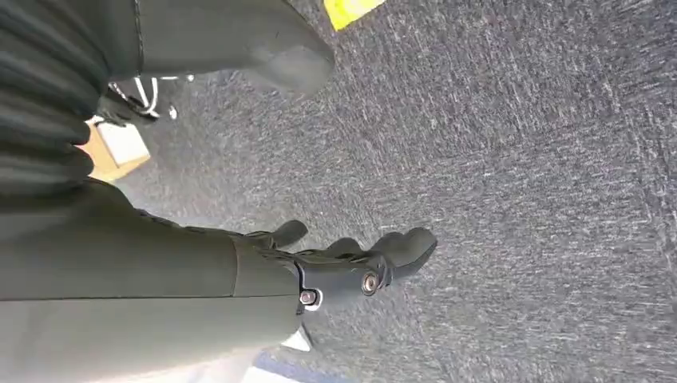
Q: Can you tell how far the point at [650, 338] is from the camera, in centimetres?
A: 61 centimetres.
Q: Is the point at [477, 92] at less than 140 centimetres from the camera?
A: Yes.
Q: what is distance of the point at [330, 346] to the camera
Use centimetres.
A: 126 centimetres.
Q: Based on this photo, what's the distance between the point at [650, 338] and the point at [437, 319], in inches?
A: 17 inches.
